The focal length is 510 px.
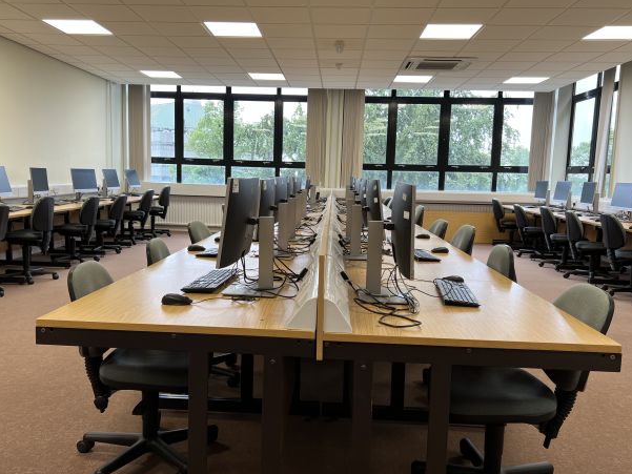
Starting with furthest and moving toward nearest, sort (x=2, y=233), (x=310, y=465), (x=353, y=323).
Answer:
(x=2, y=233) → (x=310, y=465) → (x=353, y=323)

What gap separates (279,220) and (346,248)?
73 cm

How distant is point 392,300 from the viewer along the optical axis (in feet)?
6.73

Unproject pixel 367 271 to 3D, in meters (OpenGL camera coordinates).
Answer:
(0.22, -0.15, -2.19)

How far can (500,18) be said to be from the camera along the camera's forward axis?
5.12m

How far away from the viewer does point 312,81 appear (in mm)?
8659

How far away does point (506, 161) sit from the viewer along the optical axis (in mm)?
10055

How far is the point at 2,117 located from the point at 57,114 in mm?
1292

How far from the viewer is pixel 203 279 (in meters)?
2.31

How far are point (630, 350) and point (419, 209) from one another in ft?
9.58

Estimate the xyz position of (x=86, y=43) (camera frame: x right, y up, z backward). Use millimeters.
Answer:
(-2928, 2470, -6424)

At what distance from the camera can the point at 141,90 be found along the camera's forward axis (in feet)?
32.1

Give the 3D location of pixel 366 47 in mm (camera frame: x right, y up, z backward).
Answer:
(618, 2328, -6301)

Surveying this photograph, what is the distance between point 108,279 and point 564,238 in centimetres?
639

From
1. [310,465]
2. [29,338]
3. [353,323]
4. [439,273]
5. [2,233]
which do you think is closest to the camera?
[353,323]

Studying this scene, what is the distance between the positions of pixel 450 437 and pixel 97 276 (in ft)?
5.81

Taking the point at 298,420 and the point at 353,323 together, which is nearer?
the point at 353,323

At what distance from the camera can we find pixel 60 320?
5.41ft

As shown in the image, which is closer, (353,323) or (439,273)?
(353,323)

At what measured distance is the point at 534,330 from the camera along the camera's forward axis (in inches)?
68.2

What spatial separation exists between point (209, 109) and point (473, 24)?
6.00 meters

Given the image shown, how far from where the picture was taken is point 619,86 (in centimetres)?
771

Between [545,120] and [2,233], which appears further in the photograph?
[545,120]
